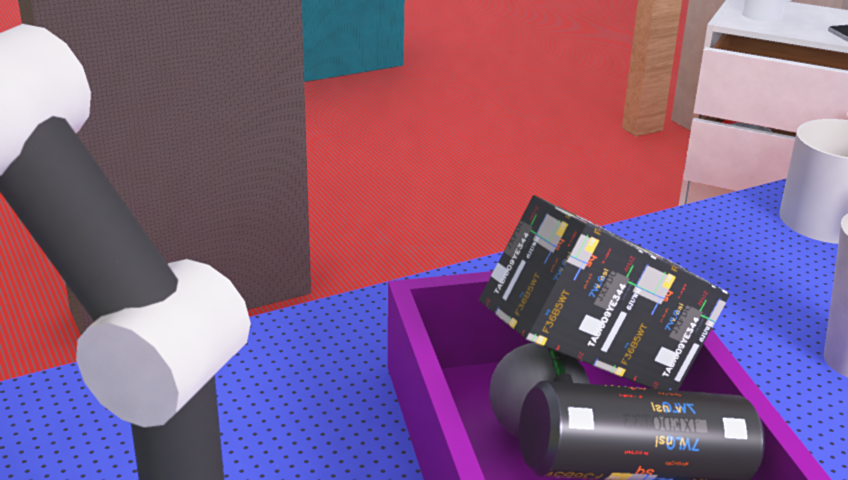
Please tell me the depth of the point at 657,405 as seen from the camera.
=> The depth is 0.60 m.
Determine whether the can at 638,433 is located at a distance greater than 1 m from the camera. Reply YES or NO.
=> NO
The box at 601,298 is how far from the camera?
=> 0.64 m from the camera.
